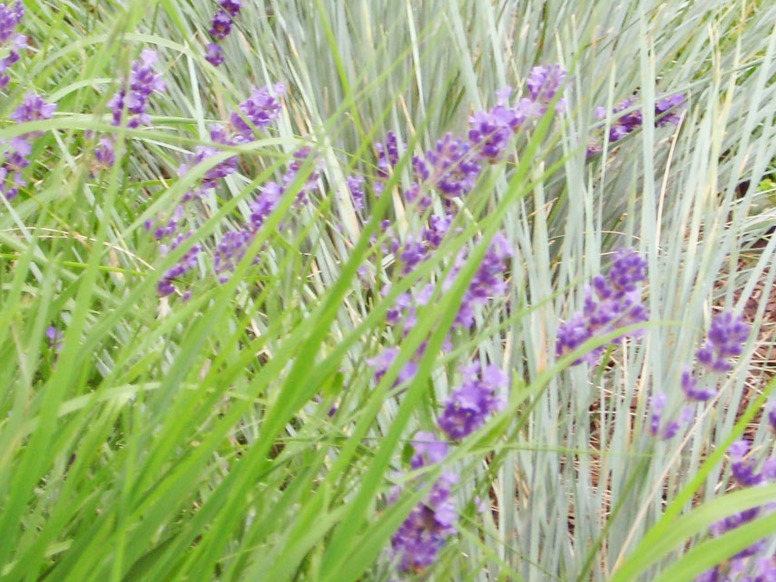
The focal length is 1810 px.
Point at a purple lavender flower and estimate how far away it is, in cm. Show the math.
Pixel: (607, 307)
Edges: (561, 356), (643, 258)
Apparent size = √((643 − 561)² + (356 − 258)²) = 128 px
Actual size ≈ 4.7 cm
Depth = focal length × actual size ÷ apparent size = 1810 × 4.7 ÷ 128 = 66.5 cm
